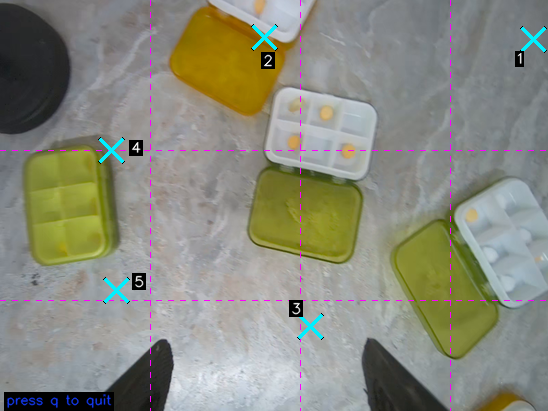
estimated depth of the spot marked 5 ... 212 millimeters
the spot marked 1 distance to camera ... 250 millimeters
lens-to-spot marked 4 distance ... 227 millimeters
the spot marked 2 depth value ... 236 millimeters
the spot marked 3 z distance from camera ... 215 millimeters
